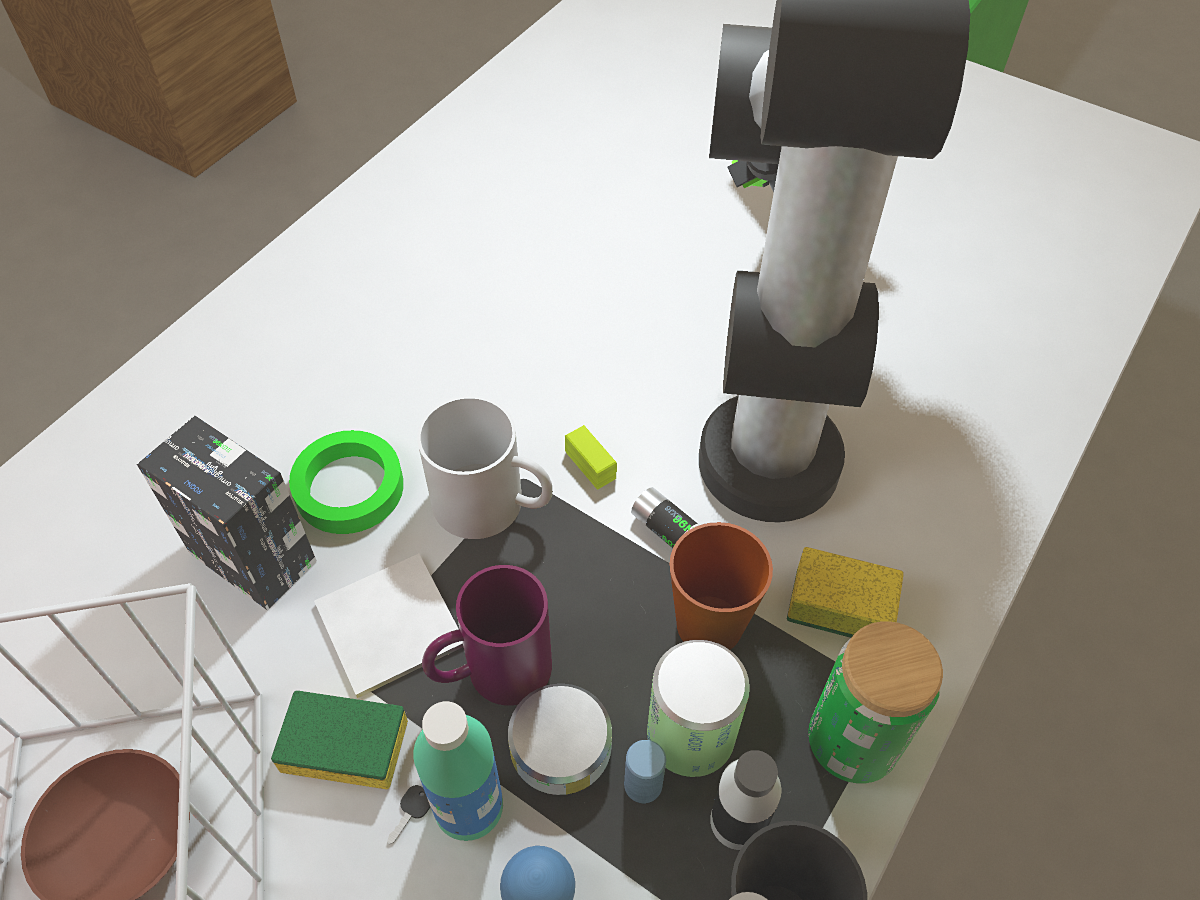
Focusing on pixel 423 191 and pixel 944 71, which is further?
pixel 423 191

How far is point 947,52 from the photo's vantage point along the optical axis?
65.9cm

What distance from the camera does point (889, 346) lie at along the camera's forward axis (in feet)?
3.821

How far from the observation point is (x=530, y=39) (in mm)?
1494

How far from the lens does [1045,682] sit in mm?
1720

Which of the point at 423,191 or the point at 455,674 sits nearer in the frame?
the point at 455,674

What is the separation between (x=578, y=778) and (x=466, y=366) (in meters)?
0.473

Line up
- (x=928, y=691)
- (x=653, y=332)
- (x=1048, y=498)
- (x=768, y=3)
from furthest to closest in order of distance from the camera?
(x=768, y=3), (x=653, y=332), (x=1048, y=498), (x=928, y=691)

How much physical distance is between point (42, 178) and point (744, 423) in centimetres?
208.0

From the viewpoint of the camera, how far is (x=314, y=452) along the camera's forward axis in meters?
1.047

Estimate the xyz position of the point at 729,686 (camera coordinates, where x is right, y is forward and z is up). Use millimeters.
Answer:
(98, 815, -180)

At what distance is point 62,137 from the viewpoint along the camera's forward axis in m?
2.503

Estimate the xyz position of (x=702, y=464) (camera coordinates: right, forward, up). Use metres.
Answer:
(0.100, 1.044, -0.014)

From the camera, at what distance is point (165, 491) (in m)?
0.892

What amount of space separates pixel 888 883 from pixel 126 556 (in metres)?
1.136

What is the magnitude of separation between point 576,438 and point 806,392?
0.253 m

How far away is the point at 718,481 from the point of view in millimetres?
1021

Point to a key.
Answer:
[411, 809]
